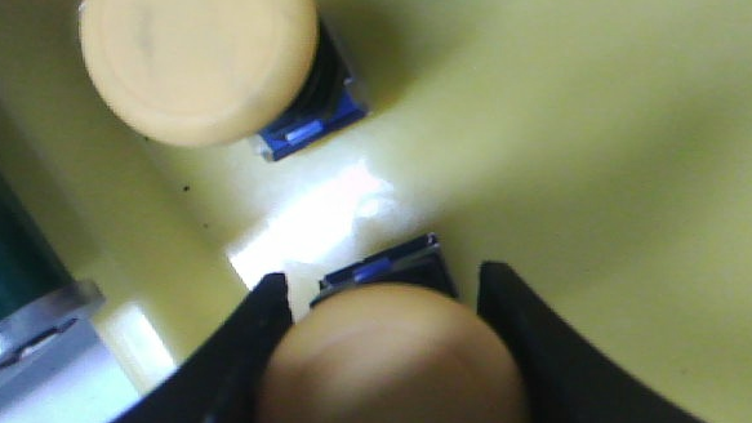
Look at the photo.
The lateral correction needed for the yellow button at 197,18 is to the left.
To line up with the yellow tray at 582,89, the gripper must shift right.
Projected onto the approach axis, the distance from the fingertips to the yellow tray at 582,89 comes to 2.5 inches.
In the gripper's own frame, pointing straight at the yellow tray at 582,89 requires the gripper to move up.
